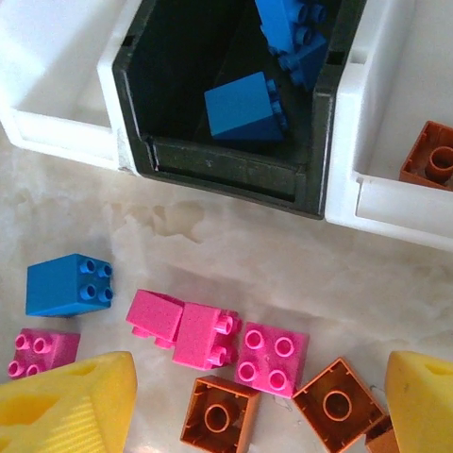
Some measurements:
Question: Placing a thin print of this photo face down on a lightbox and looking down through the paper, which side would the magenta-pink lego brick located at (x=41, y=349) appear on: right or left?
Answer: right

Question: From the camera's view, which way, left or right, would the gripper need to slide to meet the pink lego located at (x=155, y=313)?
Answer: left

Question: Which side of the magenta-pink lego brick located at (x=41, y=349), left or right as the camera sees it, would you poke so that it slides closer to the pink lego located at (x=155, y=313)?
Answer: left

